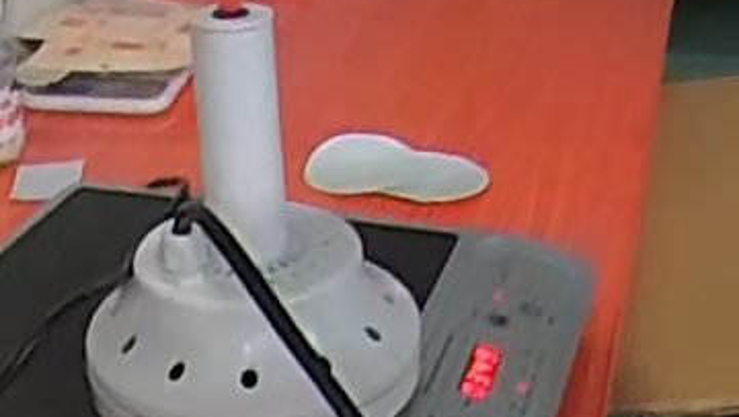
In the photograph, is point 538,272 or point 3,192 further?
point 3,192

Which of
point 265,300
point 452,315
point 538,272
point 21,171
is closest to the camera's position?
point 265,300

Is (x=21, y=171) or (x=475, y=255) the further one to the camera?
(x=21, y=171)

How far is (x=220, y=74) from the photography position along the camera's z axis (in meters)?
0.542

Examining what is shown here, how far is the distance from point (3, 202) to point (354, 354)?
0.499 metres

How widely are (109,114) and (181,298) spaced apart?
0.553m

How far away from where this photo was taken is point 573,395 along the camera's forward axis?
680mm

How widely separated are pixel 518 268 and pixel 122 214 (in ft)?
0.860

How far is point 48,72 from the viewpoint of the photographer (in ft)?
3.456

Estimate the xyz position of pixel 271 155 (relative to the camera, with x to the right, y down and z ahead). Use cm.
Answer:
(-4.5, -2.5, 57.6)

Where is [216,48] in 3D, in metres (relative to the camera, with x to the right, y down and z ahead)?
(-0.065, -0.068, 0.528)

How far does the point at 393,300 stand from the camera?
0.604 metres

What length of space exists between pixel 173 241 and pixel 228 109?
0.066 m

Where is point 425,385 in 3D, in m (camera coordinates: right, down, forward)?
(0.027, 0.084, 0.594)

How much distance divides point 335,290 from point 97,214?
28.9 cm

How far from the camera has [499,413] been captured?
1.950 ft

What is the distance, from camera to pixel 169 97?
105.6cm

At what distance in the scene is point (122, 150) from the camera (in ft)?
3.525

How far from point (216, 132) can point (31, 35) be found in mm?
642

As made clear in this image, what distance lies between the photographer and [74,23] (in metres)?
1.131

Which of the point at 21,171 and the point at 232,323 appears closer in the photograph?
the point at 232,323

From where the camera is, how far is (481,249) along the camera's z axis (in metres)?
0.706

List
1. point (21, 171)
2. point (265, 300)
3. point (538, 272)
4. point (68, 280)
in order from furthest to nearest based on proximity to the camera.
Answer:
point (21, 171) > point (68, 280) > point (538, 272) > point (265, 300)
